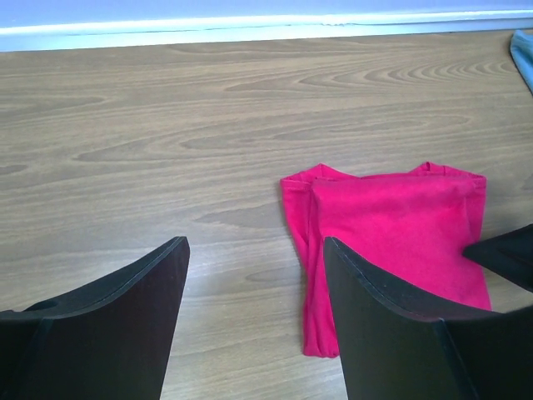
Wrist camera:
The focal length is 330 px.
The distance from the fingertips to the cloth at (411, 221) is eleven inches.
